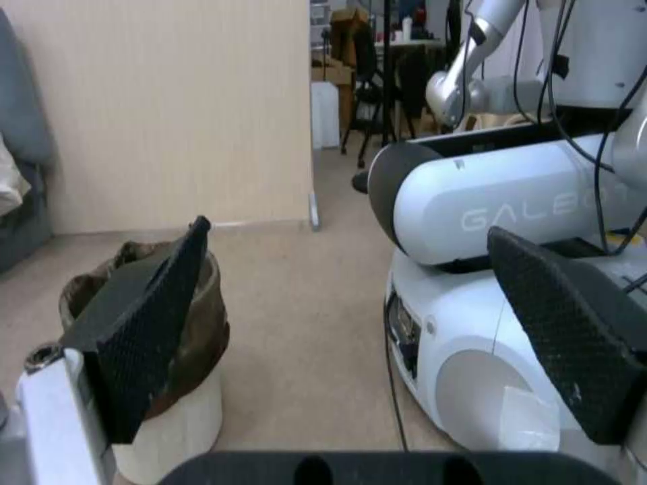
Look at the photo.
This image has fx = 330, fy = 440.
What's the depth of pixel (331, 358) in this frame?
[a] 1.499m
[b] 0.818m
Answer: [b] 0.818m
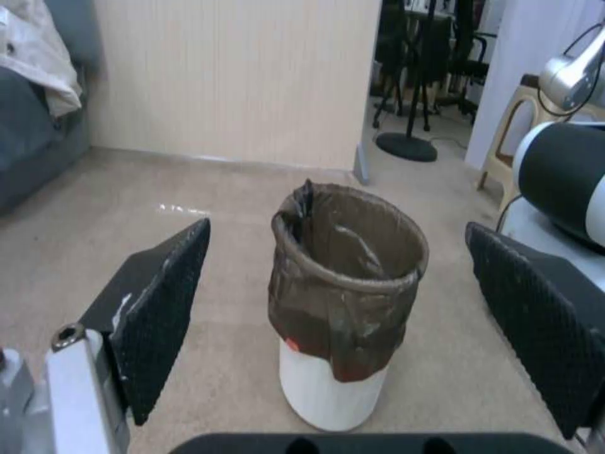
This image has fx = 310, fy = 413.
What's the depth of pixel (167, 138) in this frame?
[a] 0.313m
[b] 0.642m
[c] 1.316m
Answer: [c] 1.316m
